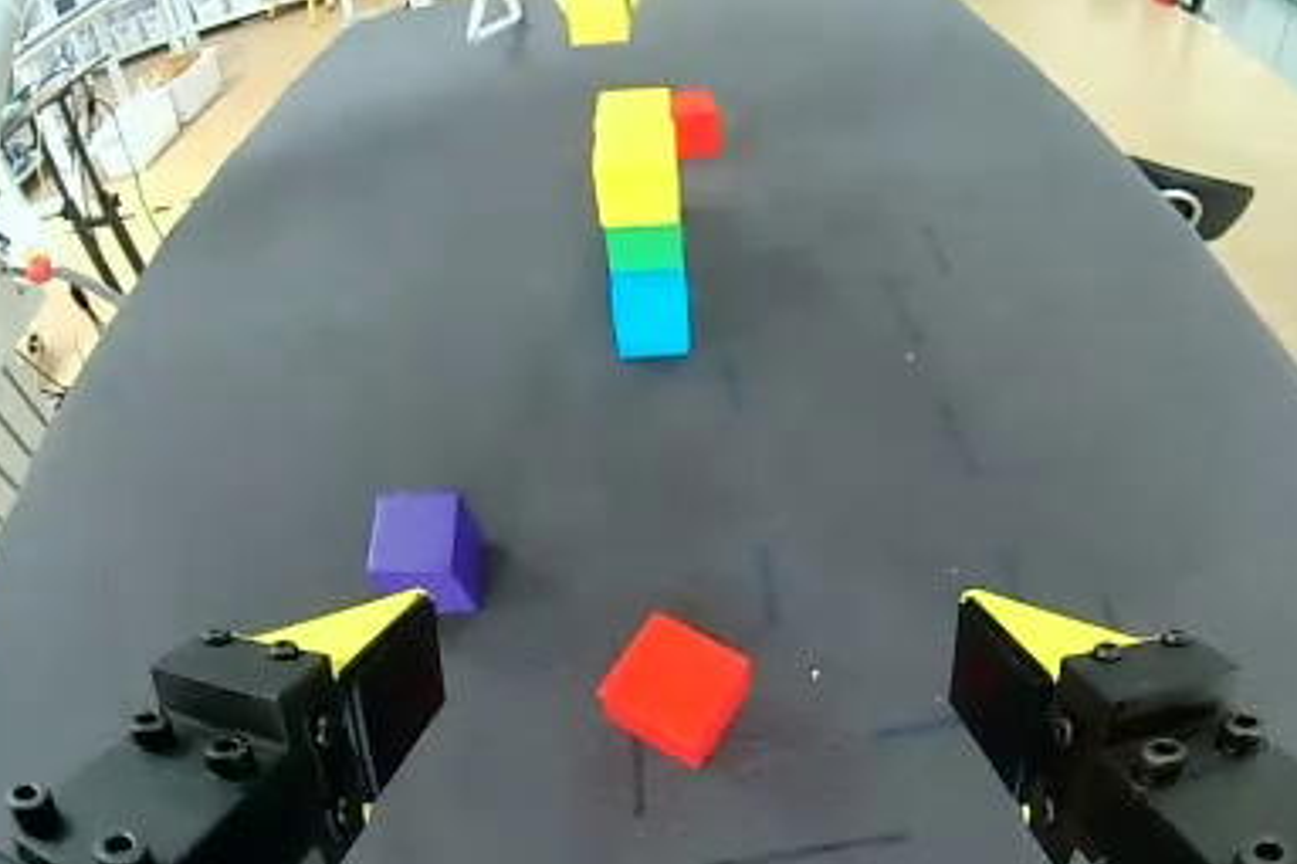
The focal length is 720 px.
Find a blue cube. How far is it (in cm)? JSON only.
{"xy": [651, 323], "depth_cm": 29.1}
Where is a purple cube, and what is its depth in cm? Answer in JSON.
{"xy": [424, 543], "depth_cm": 20.2}
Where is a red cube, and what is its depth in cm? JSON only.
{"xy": [675, 689], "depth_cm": 17.2}
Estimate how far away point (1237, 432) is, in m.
0.259
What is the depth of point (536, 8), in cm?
65.5
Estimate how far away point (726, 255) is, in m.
0.349
